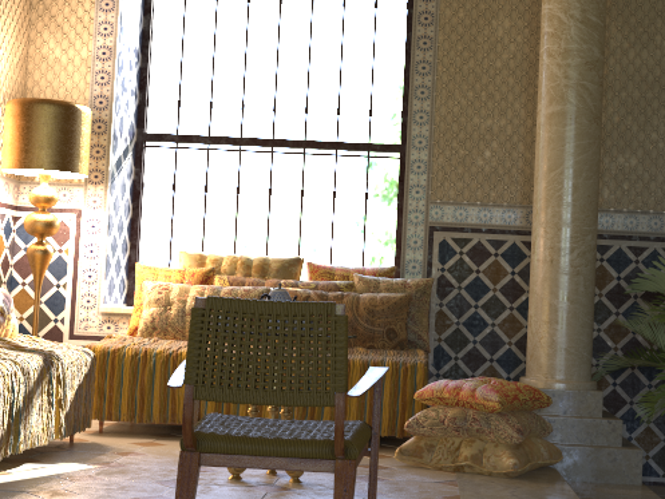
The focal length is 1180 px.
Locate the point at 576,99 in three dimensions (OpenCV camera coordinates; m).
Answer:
(2.11, -1.30, 10.14)

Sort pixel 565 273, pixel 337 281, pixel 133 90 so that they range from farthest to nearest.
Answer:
pixel 133 90
pixel 337 281
pixel 565 273

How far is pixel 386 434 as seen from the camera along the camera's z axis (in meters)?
9.74

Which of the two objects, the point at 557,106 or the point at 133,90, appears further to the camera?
the point at 133,90

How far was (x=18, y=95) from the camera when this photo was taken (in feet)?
37.1

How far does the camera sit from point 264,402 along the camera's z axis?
471cm

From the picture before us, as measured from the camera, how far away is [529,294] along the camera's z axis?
10379mm

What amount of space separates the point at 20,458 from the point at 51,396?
1.68 ft

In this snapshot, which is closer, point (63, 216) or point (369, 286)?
point (369, 286)

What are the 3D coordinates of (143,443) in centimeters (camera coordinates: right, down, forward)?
(-148, 153, 946)

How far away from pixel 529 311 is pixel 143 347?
10.9ft

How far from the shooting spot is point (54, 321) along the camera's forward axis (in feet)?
37.3

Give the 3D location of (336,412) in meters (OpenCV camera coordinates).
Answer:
(0.02, 0.65, 4.70)

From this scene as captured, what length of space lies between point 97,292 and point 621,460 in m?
5.08

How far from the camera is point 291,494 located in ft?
24.1

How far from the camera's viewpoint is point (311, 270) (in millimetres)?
11052

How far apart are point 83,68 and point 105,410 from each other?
3.44 m

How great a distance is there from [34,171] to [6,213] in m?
0.52

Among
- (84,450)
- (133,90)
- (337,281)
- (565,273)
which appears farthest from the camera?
(133,90)

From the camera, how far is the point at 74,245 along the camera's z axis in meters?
11.4

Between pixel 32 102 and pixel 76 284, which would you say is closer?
pixel 32 102

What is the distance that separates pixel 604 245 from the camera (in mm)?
10989

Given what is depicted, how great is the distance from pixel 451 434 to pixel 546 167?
2.75 metres
